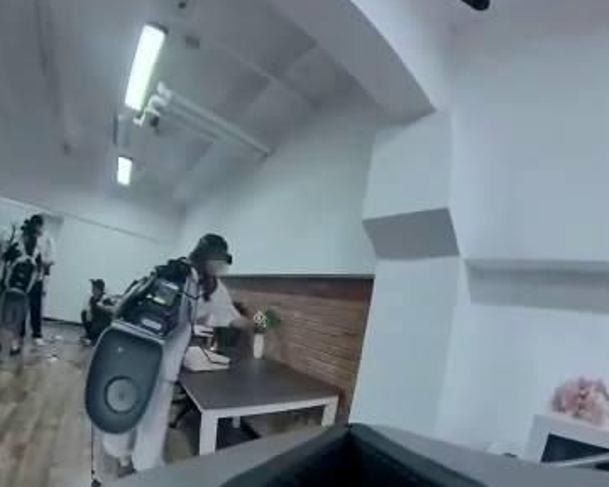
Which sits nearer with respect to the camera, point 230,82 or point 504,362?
point 504,362

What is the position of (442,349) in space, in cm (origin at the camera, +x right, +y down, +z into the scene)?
(51.6, 38.5, 80.9)

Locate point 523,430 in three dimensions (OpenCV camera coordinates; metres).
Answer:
(0.805, 0.660, 0.564)

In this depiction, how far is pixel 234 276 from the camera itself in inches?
111.34

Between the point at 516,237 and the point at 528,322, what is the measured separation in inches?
13.28

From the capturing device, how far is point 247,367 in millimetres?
1560

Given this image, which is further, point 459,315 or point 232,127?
point 232,127

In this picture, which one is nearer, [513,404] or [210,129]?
[513,404]

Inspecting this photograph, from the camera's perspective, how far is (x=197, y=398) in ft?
3.089

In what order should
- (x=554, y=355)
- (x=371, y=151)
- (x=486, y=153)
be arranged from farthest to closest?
(x=371, y=151), (x=486, y=153), (x=554, y=355)

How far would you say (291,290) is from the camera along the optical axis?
204.4cm

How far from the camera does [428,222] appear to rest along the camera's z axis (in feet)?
3.035

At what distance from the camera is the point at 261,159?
3167 millimetres

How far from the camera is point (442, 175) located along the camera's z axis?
912 mm

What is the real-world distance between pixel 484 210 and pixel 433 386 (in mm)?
734

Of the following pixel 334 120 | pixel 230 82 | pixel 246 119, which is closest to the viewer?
pixel 334 120

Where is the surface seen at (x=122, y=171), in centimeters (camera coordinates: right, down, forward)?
(-331.6, -142.4, 437.0)

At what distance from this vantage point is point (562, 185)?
0.672 m

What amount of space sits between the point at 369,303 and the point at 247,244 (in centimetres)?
160.0

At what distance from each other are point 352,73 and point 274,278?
1698mm

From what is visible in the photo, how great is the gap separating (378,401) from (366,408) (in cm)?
7.5

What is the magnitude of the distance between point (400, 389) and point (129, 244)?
6048 mm

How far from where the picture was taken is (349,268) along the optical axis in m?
1.433
